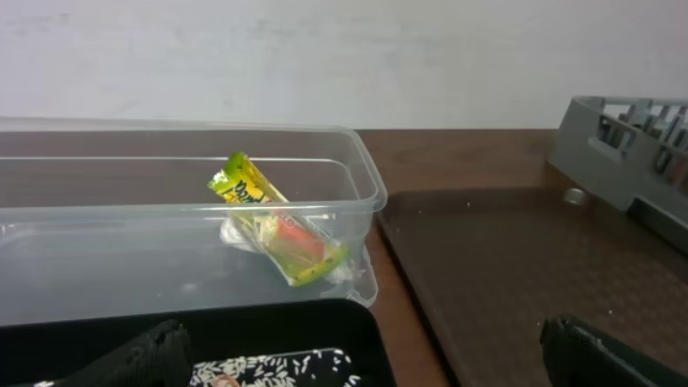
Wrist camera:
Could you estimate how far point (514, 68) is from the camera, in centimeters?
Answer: 64.6 centimeters
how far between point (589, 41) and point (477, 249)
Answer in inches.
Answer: 19.5 inches
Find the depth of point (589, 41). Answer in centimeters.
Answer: 65.4 centimeters
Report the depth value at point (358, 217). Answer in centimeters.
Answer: 27.1 centimeters
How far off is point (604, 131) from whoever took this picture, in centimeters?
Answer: 50.8 centimeters
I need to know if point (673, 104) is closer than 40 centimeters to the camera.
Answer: No
